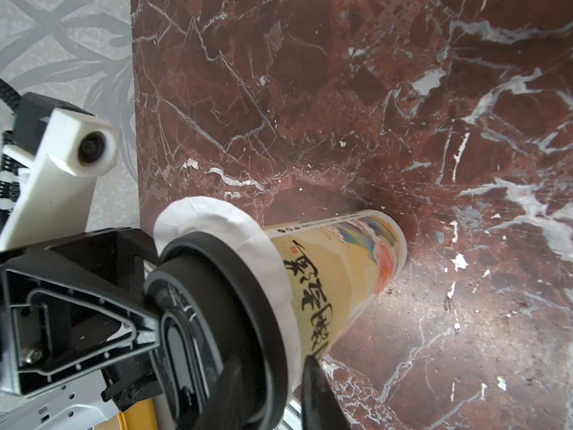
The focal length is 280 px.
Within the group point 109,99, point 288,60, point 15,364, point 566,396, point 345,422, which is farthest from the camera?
point 109,99

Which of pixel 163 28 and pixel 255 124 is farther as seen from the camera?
pixel 163 28

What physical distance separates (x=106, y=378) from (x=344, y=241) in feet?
1.24

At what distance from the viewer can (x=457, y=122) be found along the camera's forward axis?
0.665 ft

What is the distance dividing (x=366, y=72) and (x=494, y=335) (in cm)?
20.7

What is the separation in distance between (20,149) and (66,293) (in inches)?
3.47

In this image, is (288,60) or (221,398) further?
(288,60)

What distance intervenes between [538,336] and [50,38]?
748 mm

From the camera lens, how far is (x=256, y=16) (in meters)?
0.30

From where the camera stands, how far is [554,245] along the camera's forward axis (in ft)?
0.60

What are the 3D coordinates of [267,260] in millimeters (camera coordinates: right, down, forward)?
(-8, 17, 114)

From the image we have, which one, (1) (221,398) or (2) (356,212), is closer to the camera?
(1) (221,398)

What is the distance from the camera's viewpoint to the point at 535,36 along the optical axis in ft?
0.56

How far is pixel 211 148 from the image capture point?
396mm

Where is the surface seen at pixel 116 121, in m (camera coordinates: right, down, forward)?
(-0.369, -0.188, 0.585)

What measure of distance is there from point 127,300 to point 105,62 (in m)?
0.60

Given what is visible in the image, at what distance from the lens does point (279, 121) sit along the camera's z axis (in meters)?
0.31

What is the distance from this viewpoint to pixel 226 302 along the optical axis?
0.355 ft

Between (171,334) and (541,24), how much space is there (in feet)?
0.83

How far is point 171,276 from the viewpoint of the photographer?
0.384 feet

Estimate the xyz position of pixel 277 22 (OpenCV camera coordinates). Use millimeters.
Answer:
(-10, -187, 288)

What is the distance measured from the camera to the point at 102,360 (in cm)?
13.7

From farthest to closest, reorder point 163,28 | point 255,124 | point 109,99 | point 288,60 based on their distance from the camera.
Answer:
1. point 109,99
2. point 163,28
3. point 255,124
4. point 288,60
